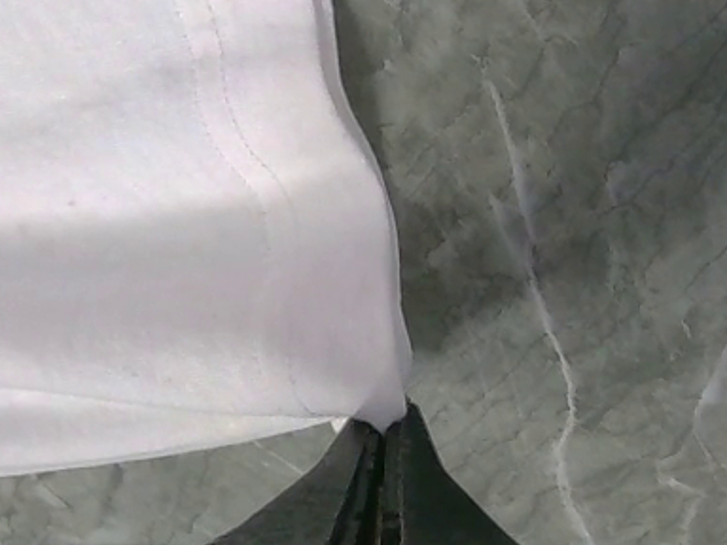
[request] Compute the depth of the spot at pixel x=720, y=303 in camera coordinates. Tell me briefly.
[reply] From where the picture was taken, the spot at pixel x=720, y=303 is about 146 mm away.
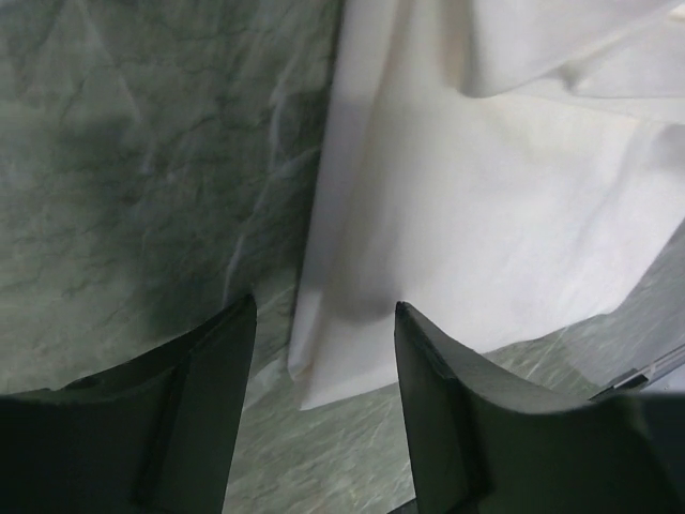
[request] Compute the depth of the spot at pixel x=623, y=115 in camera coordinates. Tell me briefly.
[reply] From where the picture was taken, the spot at pixel x=623, y=115 is about 161 mm away.
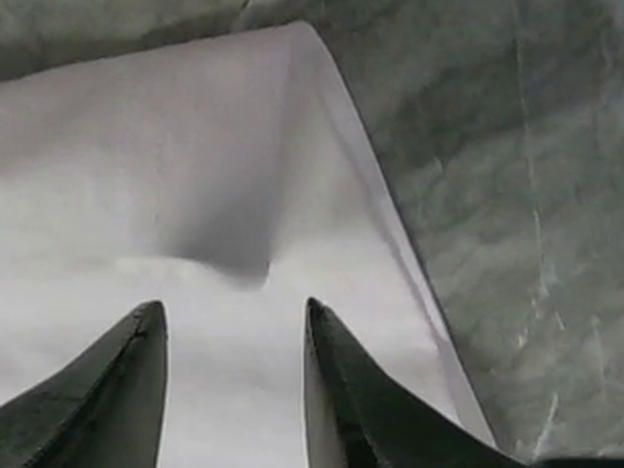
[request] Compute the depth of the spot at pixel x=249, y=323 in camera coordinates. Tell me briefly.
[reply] From where the picture was taken, the spot at pixel x=249, y=323 is about 194 mm away.
